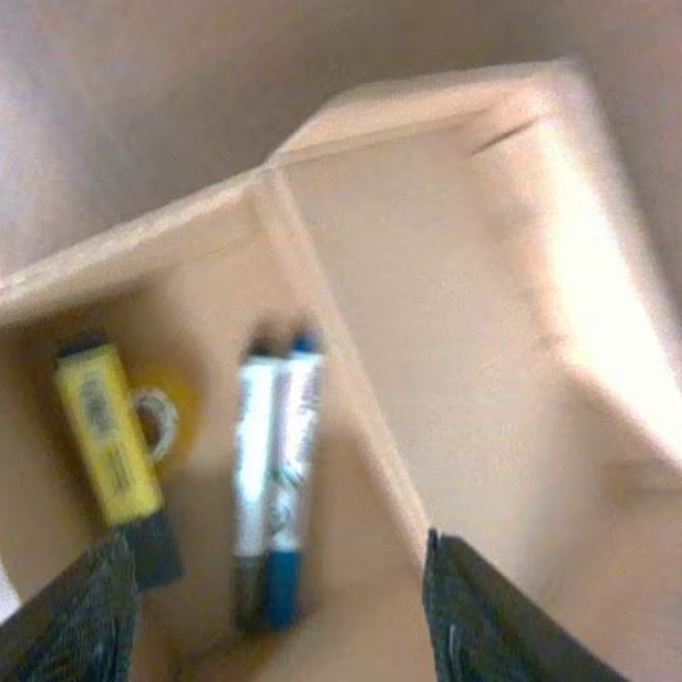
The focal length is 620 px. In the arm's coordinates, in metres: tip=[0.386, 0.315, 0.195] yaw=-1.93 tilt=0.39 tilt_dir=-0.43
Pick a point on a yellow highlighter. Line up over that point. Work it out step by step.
Yellow highlighter: at (89, 377)
Going straight down, the gripper lands at: (274, 394)
Error right in the picture ≈ -0.081 m
Error up in the picture ≈ 0.010 m
Picture right, in the arm's axes = (cos(yaw), sin(yaw)) = (cos(-1.93), sin(-1.93)) = (-0.352, -0.936)
Picture up, in the arm's axes = (-sin(yaw), cos(yaw)) = (0.936, -0.352)
Move = error right × picture right + error up × picture up = -0.081 × (-0.352, -0.936) + 0.010 × (0.936, -0.352) = (0.038, 0.072) m
Target = tip + move = (0.386, 0.315) + (0.038, 0.072) = (0.424, 0.387) m
Distance to move = √(0.038² + 0.072²) = 0.081 m
Lined up to begin with (within 0.02 m)? 0.081 ≥ 0.02, so no
